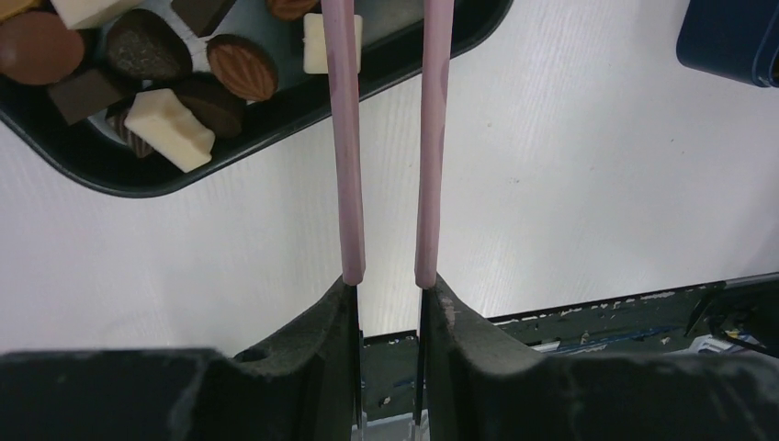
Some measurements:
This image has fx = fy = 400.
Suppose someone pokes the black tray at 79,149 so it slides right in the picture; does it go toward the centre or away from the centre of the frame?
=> toward the centre
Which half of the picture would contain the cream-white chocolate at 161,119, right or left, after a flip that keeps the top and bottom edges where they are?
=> right
